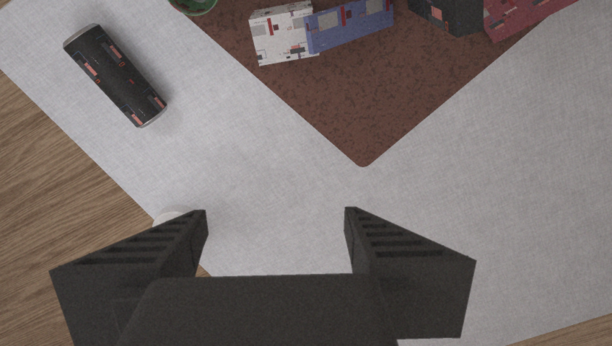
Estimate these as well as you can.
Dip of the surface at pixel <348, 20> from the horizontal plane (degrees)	34°
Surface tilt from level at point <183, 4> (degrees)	83°
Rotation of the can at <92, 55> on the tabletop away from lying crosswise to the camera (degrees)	59°
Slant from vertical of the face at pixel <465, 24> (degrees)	90°
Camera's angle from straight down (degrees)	32°
